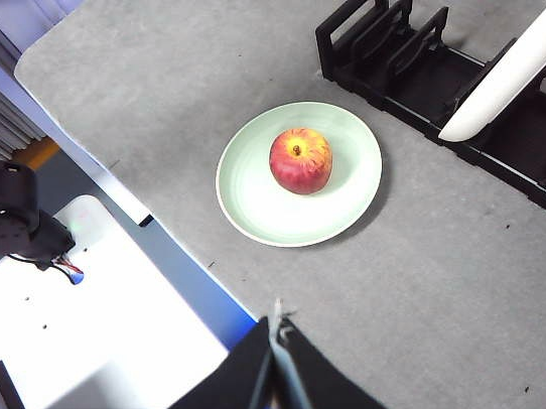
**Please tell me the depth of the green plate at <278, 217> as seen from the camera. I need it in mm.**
Approx. 544 mm.

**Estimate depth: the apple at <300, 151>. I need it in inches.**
Approx. 19.8 in.

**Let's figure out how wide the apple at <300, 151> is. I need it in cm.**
Approx. 7.0 cm.

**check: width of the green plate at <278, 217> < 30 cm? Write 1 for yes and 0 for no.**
1

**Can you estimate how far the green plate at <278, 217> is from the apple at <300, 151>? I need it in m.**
Approx. 0.085 m.

